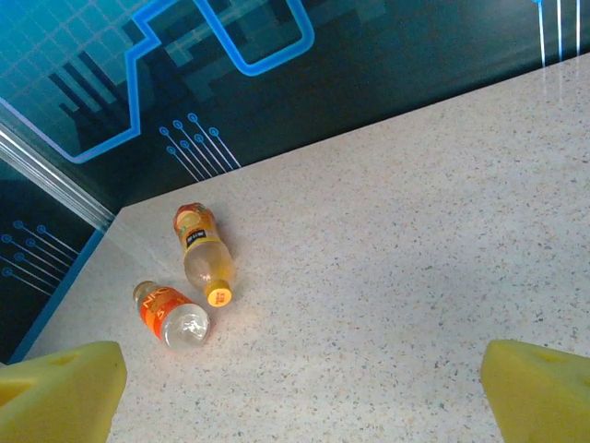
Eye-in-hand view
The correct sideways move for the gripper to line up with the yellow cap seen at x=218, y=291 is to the left.
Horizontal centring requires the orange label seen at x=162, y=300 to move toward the right.
